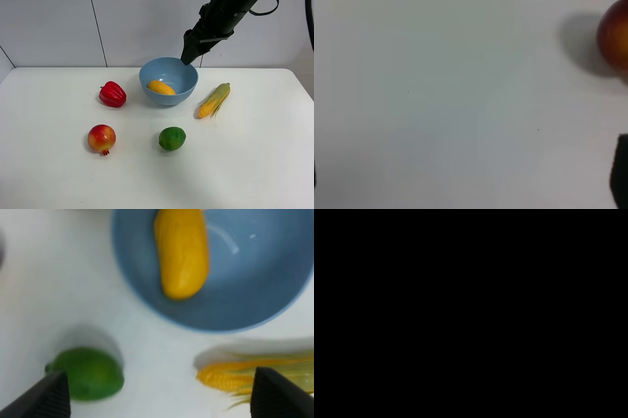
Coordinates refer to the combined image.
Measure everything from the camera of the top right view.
The along-axis distance from the fingertips to the pomegranate near 622,37 works out to 0.234 meters.
Compared with the jaws, the pomegranate near 622,37 is off to the right.
